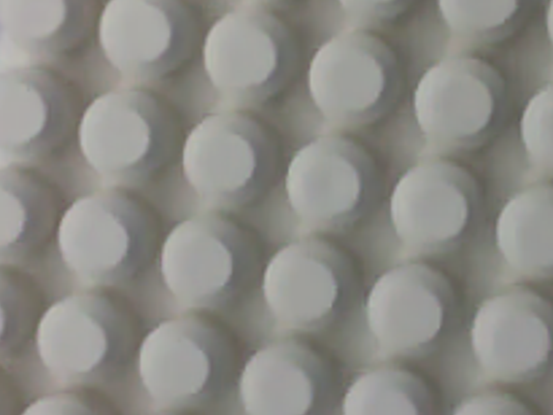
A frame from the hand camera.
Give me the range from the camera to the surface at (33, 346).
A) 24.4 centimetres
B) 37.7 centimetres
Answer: B) 37.7 centimetres
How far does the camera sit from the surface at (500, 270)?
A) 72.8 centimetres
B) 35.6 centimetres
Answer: B) 35.6 centimetres
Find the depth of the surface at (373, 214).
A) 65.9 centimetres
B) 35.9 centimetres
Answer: B) 35.9 centimetres
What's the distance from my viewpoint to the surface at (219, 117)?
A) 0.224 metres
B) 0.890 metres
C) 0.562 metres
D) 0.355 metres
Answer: D) 0.355 metres
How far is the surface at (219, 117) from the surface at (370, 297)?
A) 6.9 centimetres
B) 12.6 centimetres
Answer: A) 6.9 centimetres
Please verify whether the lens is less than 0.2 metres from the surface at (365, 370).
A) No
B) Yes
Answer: A) No
